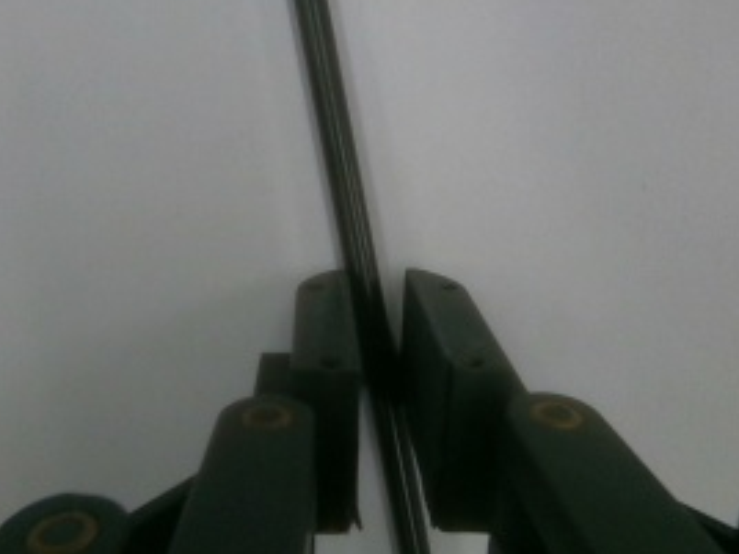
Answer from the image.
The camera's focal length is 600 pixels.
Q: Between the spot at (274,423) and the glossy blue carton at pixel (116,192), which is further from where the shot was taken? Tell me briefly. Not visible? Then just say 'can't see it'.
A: can't see it
Q: Could you estimate how far the spot at (500,398) is from the camera? Use mm. Tell me briefly.
A: It's 73 millimetres away.
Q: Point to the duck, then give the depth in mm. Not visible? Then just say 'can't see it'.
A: can't see it
